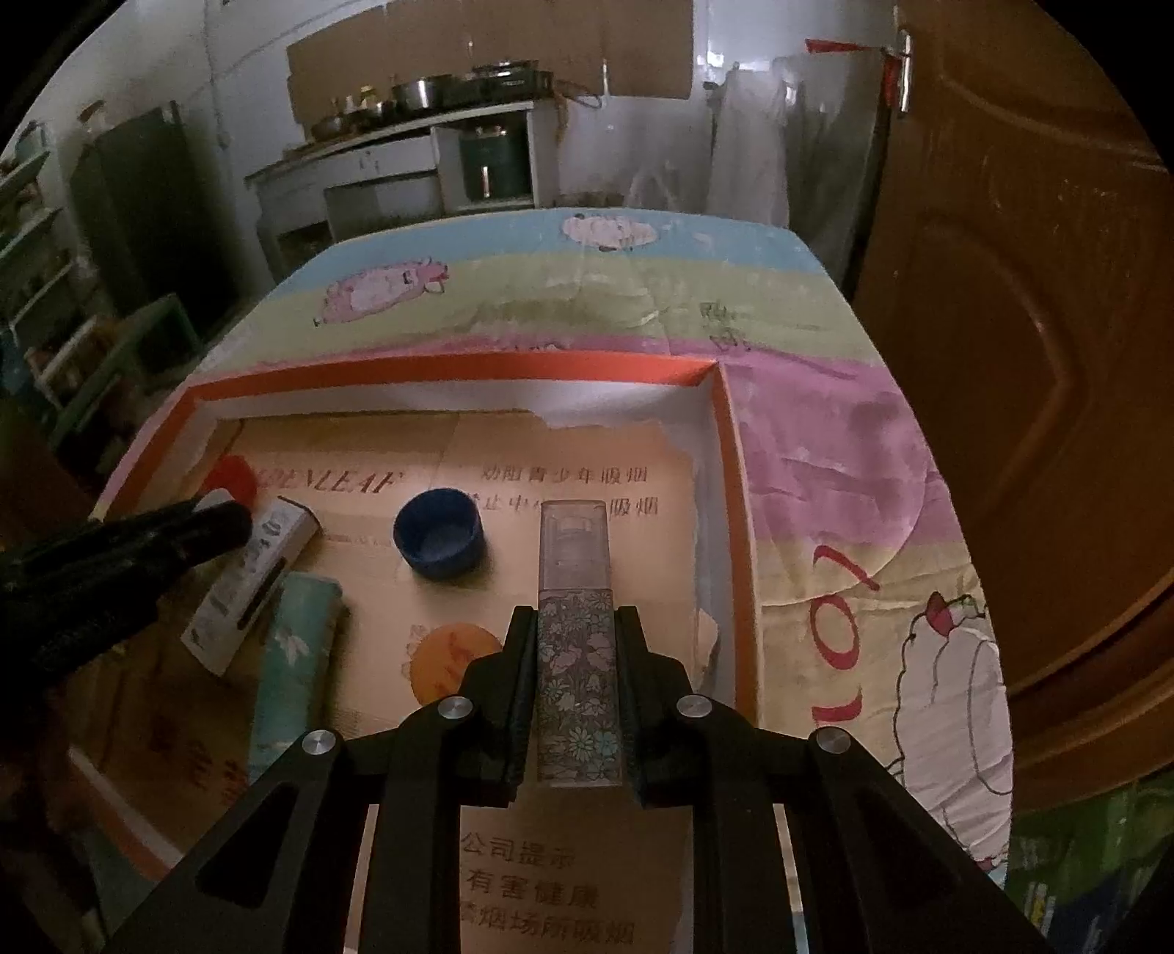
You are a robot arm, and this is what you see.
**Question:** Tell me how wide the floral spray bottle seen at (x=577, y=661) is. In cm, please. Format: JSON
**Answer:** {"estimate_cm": 1.9}

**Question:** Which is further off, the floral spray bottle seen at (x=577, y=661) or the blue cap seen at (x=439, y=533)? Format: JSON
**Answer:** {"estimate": "blue cap"}

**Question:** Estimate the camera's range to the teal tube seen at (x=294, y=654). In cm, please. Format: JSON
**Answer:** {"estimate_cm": 11.7}

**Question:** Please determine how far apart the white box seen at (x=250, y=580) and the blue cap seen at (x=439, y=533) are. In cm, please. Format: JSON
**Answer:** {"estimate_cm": 7.7}

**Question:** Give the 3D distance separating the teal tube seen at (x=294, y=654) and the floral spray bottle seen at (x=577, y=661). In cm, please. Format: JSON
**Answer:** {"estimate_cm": 9.1}

